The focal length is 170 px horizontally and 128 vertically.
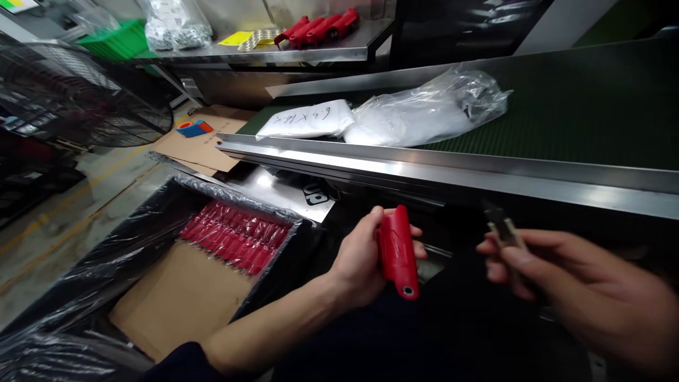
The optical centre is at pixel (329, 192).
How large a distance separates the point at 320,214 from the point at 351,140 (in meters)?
0.334

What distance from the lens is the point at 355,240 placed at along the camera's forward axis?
17.3cm

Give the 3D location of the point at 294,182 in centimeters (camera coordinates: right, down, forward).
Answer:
(-13.7, -5.2, 66.1)

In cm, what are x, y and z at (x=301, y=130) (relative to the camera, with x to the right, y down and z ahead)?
(-6.3, -18.7, 38.8)

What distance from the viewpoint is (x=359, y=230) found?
0.593ft

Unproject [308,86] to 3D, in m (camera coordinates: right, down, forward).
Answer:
(-0.070, -0.472, 0.566)

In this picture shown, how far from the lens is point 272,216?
1.304 feet

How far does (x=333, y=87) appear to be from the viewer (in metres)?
0.540

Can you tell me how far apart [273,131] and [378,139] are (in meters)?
0.243

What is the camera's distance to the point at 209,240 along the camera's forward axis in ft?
1.868

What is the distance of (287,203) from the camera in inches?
24.30

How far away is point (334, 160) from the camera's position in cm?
34.5

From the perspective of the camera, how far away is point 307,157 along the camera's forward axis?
1.238 feet

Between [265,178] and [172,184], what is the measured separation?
287mm

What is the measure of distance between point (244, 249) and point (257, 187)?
30.8 centimetres

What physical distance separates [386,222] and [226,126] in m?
0.954

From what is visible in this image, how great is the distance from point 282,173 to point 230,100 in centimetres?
60.8

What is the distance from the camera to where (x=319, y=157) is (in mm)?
362
